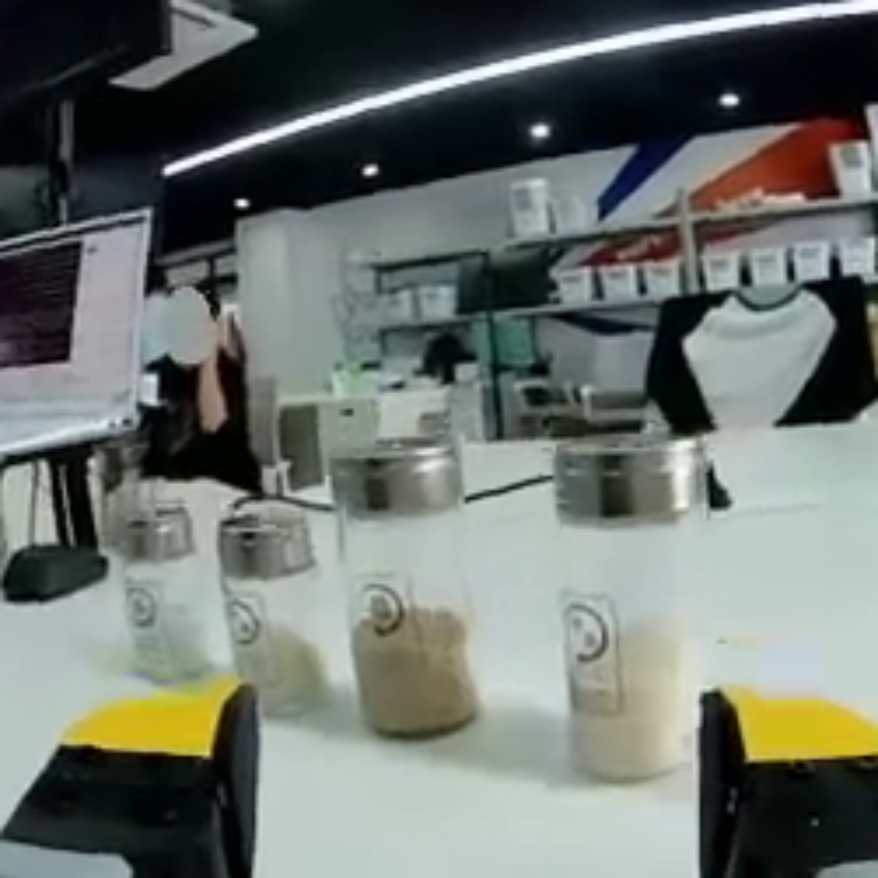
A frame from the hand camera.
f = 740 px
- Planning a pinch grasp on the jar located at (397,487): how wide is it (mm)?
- approx. 47 mm
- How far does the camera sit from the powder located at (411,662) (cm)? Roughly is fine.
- approx. 28 cm
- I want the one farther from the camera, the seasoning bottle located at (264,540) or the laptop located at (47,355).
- the laptop
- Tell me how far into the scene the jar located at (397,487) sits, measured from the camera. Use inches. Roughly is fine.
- approx. 11 in
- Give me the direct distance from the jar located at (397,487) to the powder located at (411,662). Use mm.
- approx. 73 mm
